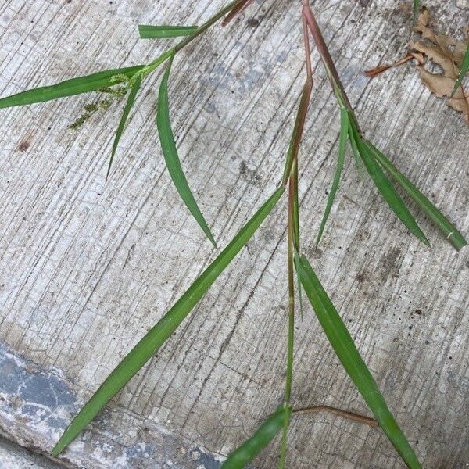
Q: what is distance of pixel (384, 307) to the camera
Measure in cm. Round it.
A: 42 centimetres
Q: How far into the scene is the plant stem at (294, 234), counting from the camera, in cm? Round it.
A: 39 centimetres
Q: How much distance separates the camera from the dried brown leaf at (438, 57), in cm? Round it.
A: 44 centimetres
